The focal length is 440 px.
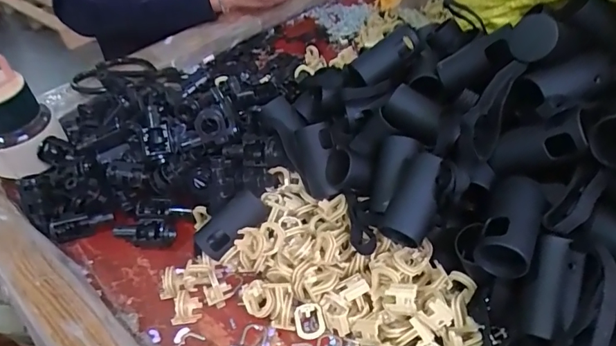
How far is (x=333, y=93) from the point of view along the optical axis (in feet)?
1.319

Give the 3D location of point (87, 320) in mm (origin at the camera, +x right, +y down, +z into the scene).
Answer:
(-168, 112, 338)

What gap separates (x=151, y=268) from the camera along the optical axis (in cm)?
39.1

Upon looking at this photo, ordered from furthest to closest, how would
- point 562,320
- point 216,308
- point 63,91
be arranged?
1. point 63,91
2. point 216,308
3. point 562,320

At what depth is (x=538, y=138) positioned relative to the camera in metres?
0.277

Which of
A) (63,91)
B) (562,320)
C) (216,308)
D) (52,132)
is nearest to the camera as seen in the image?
(562,320)

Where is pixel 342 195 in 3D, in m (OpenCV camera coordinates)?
(0.028, 0.018, 0.356)

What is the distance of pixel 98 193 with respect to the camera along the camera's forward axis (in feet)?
1.388

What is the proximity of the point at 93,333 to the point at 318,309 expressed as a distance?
16.8cm

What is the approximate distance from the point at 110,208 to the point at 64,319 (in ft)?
0.374

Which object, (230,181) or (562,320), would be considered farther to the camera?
(230,181)

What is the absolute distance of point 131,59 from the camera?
612mm

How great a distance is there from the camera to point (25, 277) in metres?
0.369

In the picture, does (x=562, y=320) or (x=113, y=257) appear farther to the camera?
(x=113, y=257)

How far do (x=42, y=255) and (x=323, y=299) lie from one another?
25.4 centimetres

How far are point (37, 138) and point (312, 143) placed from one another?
289mm

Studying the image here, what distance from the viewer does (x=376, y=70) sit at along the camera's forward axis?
1.270 feet

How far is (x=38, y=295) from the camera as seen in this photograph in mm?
356

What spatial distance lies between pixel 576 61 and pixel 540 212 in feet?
0.345

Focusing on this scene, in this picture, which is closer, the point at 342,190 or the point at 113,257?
the point at 342,190

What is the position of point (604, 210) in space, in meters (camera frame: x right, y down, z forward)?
(0.179, 0.023, 0.263)

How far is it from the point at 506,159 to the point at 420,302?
0.373 feet

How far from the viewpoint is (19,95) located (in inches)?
17.37
